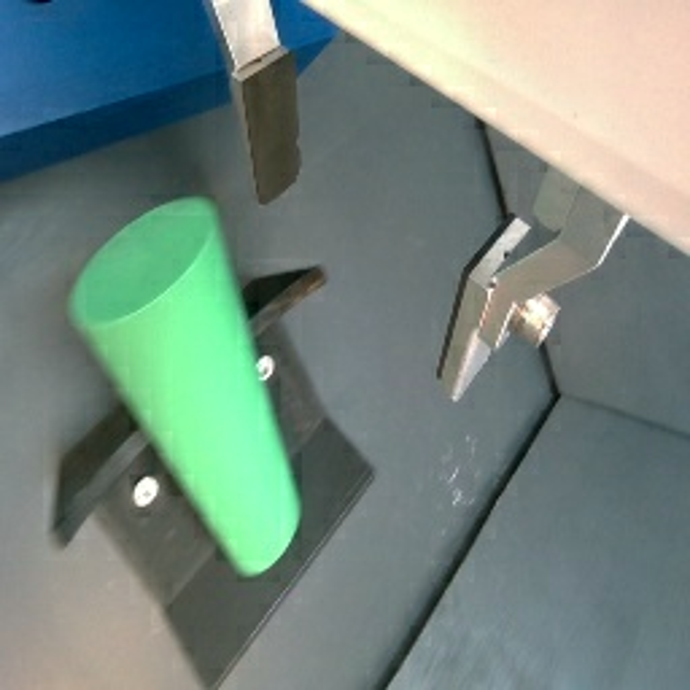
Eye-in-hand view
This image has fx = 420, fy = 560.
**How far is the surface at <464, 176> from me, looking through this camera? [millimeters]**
329 mm, roughly.

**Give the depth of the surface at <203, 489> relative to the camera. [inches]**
Estimated at 6.3 in.

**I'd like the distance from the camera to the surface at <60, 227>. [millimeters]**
The depth is 191 mm.

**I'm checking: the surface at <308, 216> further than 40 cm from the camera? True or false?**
false

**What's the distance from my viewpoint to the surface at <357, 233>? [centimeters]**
The surface at <357, 233> sits about 27.8 cm away.

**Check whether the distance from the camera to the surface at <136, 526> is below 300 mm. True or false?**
true

